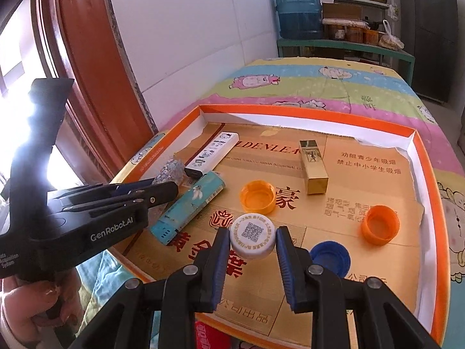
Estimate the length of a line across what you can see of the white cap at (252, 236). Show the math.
True size ≈ 3.0 cm
Edges: (251, 213), (253, 259)
Size in the image = √((253 - 251)² + (259 - 213)²) = 46 px
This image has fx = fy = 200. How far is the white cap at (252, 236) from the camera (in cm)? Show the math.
Depth = focal length · true size / size in the image = 200 · 3.0 / 46 = 13.0 cm
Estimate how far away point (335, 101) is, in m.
0.292
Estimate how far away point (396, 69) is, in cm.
152.1
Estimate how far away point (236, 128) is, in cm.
26.7
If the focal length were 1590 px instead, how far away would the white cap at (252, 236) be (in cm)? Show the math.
Depth = focal length · true size / size in the image = 1590 · 3.0 / 46 = 103.7 cm
